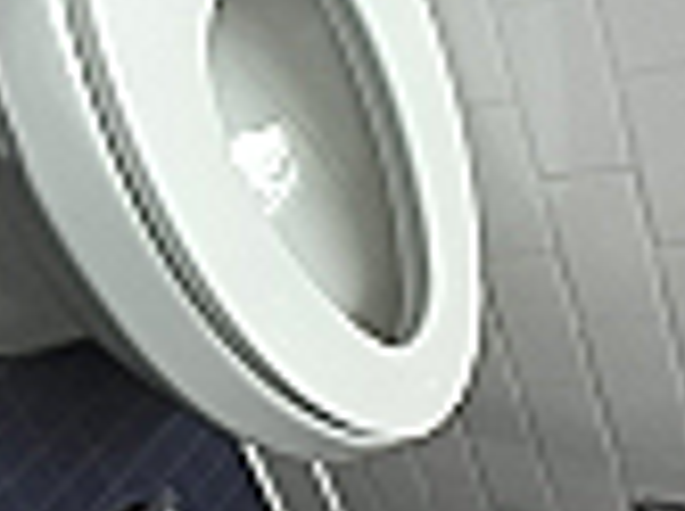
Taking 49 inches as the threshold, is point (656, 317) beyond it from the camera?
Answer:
no
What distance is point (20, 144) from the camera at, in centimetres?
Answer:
35.8
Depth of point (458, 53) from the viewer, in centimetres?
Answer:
67.4
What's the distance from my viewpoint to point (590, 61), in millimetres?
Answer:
628
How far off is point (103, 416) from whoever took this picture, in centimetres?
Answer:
87.3
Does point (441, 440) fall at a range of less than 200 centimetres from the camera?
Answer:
yes
